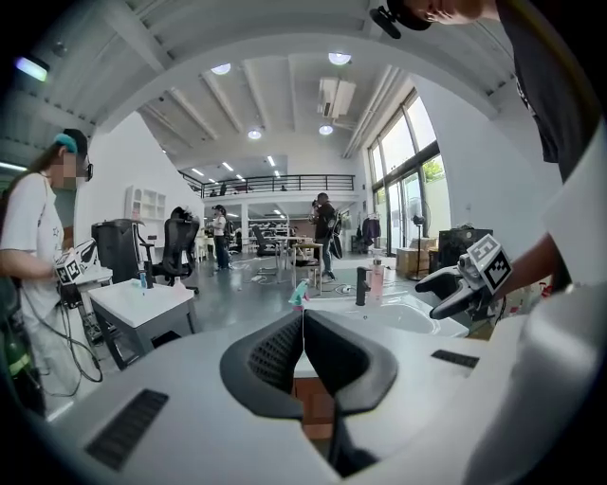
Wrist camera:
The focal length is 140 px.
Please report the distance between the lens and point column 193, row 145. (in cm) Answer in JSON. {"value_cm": 600.7}
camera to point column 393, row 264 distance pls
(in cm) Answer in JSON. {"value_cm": 334.9}
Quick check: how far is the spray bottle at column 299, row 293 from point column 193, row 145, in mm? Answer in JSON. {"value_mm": 9981}
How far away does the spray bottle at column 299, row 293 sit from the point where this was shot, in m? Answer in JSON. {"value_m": 0.358}
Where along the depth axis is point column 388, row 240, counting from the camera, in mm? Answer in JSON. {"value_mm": 4607}
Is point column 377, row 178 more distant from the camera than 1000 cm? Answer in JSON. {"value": false}
